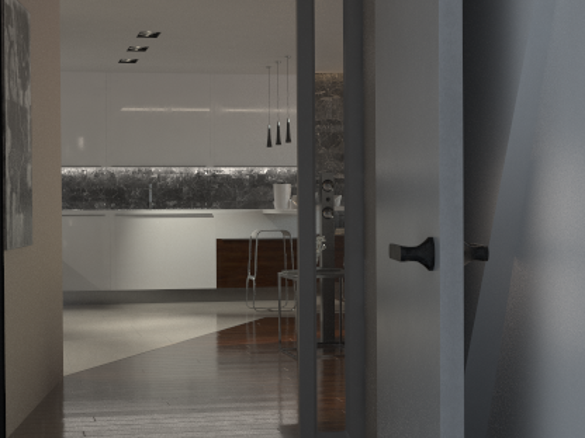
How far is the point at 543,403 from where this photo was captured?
6.94ft

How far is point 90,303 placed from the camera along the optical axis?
13053 mm

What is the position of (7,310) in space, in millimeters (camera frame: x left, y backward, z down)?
(1299, -5602, 420)

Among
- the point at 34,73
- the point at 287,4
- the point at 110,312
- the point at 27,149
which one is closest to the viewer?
the point at 27,149

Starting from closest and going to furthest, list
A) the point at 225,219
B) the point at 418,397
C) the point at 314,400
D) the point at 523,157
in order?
the point at 523,157 → the point at 418,397 → the point at 314,400 → the point at 225,219

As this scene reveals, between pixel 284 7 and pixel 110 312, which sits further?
pixel 110 312

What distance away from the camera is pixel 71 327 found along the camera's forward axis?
34.7 feet

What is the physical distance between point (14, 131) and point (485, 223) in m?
3.74

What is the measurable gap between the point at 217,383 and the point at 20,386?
5.16 feet

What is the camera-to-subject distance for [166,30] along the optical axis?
10204 millimetres

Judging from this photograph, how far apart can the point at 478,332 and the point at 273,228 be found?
1101cm

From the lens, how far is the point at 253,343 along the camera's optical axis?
936 centimetres

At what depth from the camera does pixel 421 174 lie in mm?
2300

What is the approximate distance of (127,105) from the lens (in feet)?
44.0

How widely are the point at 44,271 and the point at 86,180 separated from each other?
275 inches

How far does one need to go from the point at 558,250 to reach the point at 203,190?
12.0 metres

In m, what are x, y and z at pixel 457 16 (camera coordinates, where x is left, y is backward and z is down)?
(-0.28, -2.09, -0.34)

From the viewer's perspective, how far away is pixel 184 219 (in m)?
13.2

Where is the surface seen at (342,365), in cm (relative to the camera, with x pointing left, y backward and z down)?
(-21, -526, 62)

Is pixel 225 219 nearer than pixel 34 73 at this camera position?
No

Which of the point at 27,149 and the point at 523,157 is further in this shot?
the point at 27,149

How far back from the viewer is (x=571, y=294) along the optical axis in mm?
1932

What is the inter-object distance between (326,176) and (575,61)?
3.35 m
